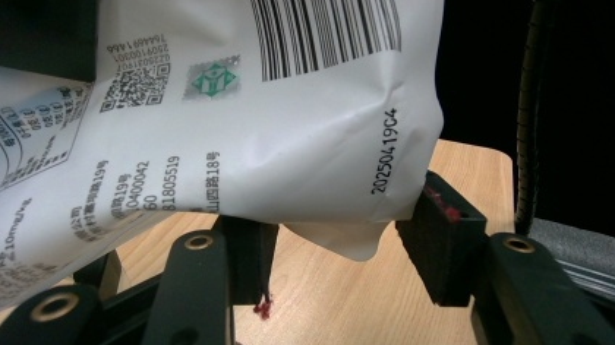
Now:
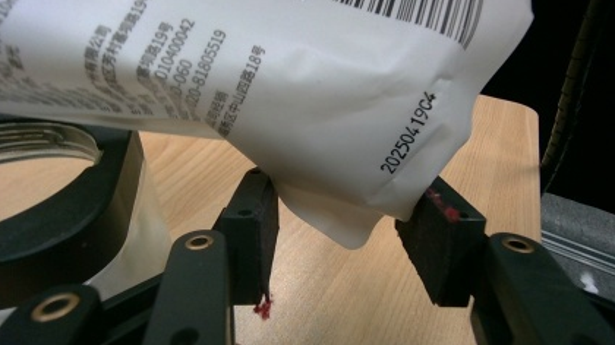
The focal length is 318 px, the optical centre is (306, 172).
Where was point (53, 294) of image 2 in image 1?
on the gripper
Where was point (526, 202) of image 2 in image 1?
hidden
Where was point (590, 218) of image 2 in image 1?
[592, 240]
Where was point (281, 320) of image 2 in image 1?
out of view
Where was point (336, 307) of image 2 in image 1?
out of view
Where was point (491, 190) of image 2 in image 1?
hidden
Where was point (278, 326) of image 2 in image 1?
out of view
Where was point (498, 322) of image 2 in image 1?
on the gripper
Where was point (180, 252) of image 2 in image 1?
on the gripper
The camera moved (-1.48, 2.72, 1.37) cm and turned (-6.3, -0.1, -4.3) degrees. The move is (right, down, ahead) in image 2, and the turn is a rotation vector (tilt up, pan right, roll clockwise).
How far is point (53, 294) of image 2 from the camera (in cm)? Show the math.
Same point in image 1: it moves with the camera, so can't triangulate
Depth by eye ≈ 5.4 cm
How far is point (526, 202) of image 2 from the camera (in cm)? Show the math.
Same point in image 1: hidden, so can't triangulate
Depth by eye ≈ 21.5 cm
